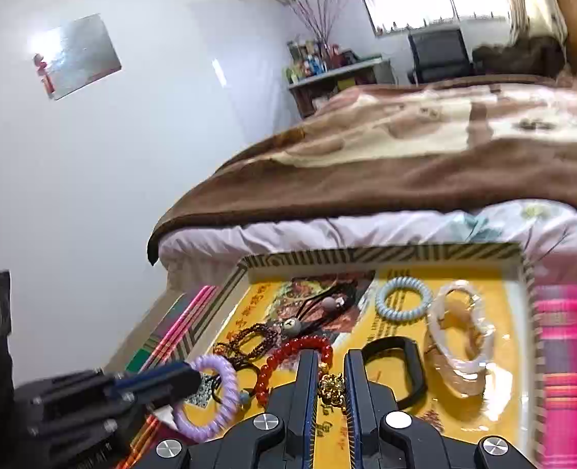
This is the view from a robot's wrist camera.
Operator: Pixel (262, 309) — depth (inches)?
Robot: I'd estimate 13.8 inches.
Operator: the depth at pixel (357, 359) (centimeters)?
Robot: Depth: 10.3 centimeters.
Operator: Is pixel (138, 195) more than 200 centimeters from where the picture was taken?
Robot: Nope.
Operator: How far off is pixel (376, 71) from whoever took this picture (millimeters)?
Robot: 2009 millimeters or so.
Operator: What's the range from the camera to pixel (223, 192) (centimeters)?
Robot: 81.1 centimeters, roughly.
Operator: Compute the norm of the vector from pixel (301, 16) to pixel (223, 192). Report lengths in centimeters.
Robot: About 236.2 centimeters apart.
